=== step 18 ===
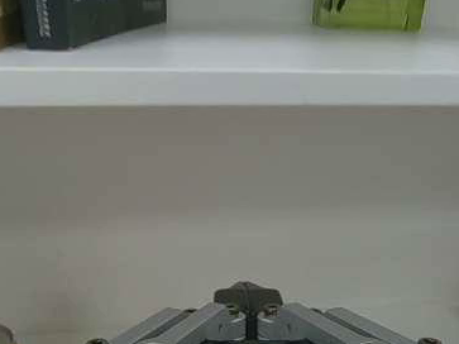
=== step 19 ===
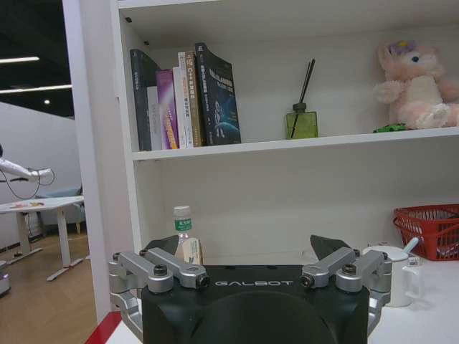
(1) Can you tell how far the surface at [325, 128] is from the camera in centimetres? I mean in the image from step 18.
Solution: 52.3 cm
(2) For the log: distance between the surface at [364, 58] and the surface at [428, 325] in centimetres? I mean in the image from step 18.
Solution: 43.6 cm
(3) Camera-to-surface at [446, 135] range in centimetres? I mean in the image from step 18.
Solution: 55.3 cm
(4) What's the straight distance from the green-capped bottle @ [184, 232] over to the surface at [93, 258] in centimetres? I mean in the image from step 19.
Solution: 27.9 cm
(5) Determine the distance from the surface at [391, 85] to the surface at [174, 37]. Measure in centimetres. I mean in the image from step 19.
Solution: 61.7 cm
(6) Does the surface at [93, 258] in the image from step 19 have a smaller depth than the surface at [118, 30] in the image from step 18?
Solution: no
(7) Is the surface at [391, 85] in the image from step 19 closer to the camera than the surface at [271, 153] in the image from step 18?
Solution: no
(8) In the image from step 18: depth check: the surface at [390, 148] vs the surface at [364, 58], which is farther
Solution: the surface at [390, 148]
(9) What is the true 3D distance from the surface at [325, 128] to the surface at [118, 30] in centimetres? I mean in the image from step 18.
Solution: 26.0 cm
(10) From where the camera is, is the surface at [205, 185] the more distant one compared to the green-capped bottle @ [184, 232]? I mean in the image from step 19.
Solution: yes
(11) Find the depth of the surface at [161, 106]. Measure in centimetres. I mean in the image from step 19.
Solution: 71.2 cm
